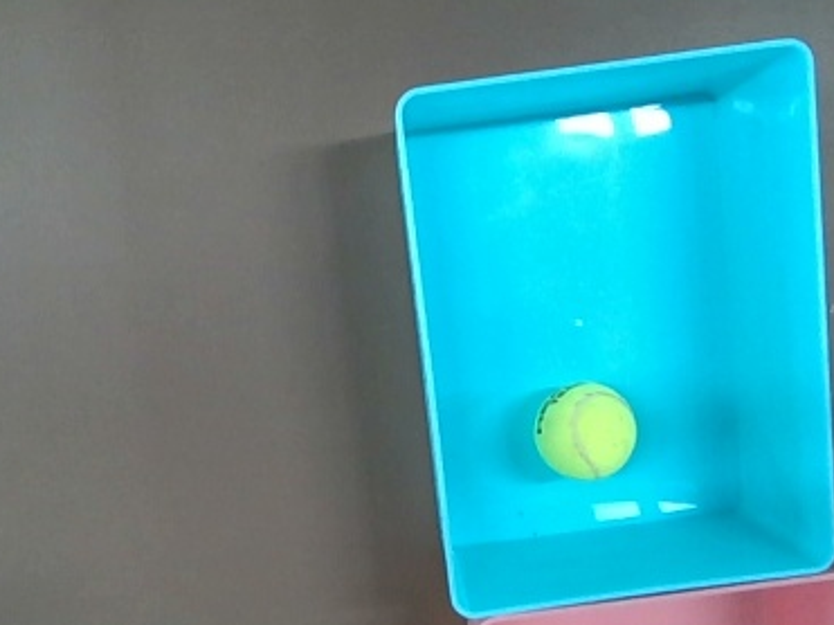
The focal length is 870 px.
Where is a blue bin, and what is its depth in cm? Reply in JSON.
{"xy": [614, 219], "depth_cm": 60.6}
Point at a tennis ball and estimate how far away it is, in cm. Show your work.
Pixel: (585, 428)
Endpoints: (536, 431), (635, 431)
Apparent size = 635 - 536 = 99 px
True size: about 6.3 cm
Distance = focal length * true size / apparent size = 870 * 6.3 / 99 = 55.4 cm
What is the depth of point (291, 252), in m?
0.61
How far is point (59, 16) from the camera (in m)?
0.58
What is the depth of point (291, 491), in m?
0.63
